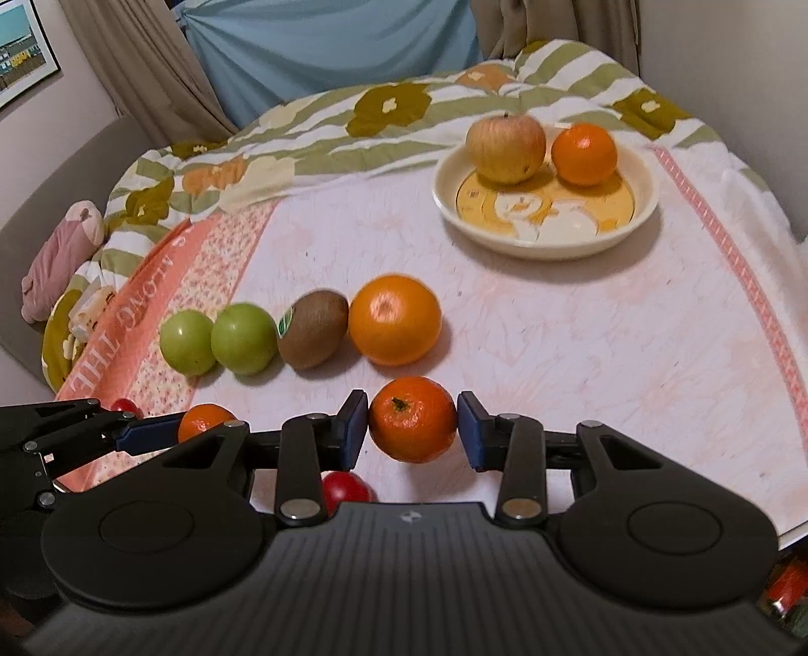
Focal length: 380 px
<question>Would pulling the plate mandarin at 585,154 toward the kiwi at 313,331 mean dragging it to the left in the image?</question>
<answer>yes</answer>
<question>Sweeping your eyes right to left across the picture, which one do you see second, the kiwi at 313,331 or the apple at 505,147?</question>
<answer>the kiwi</answer>
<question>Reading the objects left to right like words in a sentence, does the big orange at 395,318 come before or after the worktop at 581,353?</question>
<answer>before</answer>
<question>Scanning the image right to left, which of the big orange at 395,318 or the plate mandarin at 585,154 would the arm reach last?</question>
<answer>the big orange</answer>
